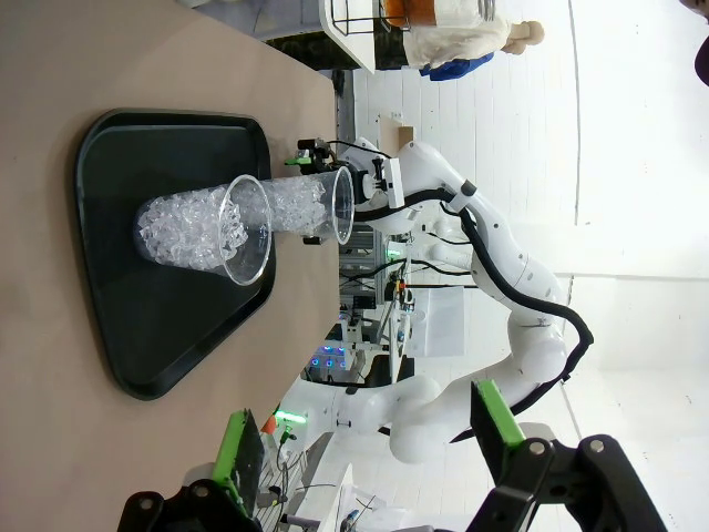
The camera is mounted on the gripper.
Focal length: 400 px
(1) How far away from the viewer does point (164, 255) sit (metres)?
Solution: Depth: 0.317 m.
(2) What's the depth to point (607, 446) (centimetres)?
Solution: Around 9.9 cm.
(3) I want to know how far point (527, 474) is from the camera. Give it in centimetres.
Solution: The camera is 9.5 cm from point (527, 474).
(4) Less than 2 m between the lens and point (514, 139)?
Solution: Nope
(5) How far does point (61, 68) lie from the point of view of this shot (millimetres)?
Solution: Looks like 204 mm.
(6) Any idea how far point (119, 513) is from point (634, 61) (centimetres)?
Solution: Somewhere around 415.5 cm.
